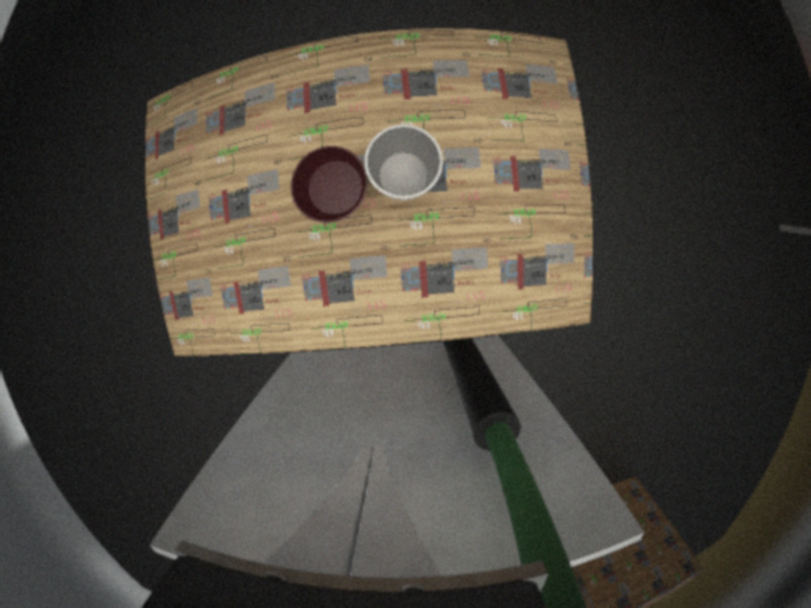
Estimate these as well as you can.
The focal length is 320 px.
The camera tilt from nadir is 14°.
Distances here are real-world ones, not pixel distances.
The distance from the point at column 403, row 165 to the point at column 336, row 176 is 3.8 in.
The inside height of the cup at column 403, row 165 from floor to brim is 4.4 in.
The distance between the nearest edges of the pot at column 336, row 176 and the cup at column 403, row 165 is 0.3 in.
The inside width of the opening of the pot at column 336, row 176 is 4.0 in.
